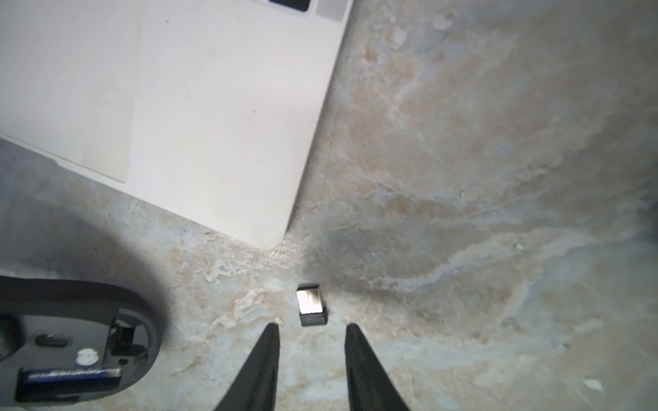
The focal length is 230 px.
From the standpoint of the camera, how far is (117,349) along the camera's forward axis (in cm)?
12.5

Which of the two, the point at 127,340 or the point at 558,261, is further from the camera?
the point at 127,340

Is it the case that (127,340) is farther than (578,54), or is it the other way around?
(127,340)

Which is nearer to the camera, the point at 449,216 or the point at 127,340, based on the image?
the point at 449,216

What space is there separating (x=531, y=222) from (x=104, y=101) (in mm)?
205

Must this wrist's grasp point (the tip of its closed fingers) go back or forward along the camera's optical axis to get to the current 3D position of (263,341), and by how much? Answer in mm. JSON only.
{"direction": "back", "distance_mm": 17}

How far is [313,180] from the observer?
11.1 cm

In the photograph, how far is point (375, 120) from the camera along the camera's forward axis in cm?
10.1

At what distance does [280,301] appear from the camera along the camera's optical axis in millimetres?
129

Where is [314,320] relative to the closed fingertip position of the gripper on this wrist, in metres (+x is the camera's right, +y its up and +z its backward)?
(-0.001, -0.007, -0.030)

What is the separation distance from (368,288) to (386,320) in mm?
20

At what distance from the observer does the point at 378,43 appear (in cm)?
9.4

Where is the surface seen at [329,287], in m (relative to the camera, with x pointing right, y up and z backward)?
(0.008, -0.041, -0.123)

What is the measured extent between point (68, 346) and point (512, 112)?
22.9cm

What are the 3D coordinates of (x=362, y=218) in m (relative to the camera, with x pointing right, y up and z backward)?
(0.023, -0.006, -0.112)

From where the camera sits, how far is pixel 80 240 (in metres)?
0.14

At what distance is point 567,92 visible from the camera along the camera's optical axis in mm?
89

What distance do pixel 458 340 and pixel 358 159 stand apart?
0.10 metres

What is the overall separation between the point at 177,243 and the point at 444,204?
5.56 inches

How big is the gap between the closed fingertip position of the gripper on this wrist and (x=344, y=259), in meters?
0.04

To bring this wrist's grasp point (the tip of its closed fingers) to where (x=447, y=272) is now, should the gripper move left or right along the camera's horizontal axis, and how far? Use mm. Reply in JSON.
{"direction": "right", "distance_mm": 64}

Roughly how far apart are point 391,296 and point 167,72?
0.15 m

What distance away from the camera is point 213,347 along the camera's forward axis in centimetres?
14.4

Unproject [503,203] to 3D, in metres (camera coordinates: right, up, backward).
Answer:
(0.083, 0.001, -0.101)

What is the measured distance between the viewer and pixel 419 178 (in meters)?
0.10
